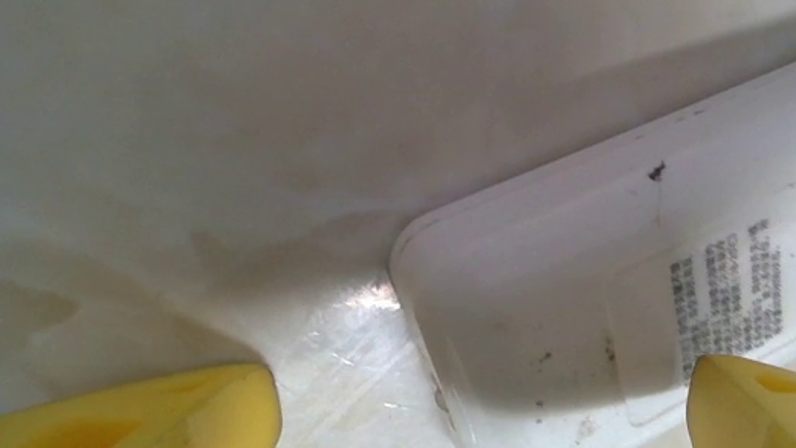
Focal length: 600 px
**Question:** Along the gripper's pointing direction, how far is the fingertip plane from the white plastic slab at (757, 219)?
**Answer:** Close to 0.9 centimetres.

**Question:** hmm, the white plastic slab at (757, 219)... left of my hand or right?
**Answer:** Pretty sure it's right.

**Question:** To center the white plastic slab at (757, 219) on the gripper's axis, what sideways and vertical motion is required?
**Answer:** It's 4.3 centimetres to the right and 2.4 centimetres up.

